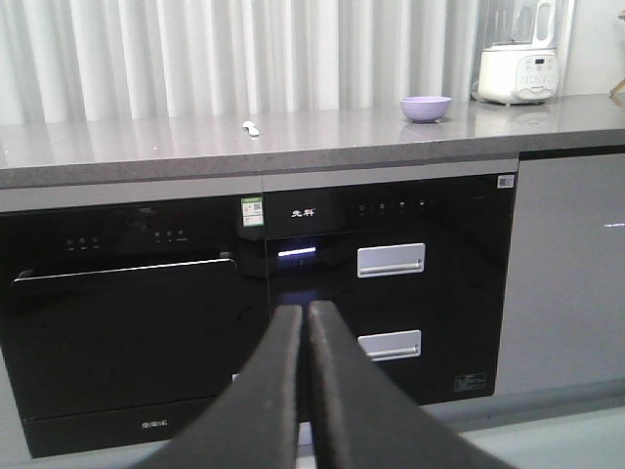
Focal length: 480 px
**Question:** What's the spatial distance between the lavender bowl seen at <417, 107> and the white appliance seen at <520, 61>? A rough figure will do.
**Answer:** Estimated: 0.4 meters.

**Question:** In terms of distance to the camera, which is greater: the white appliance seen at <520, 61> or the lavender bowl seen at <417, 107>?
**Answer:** The white appliance is further away.

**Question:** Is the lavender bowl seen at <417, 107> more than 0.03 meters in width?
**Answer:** Yes.

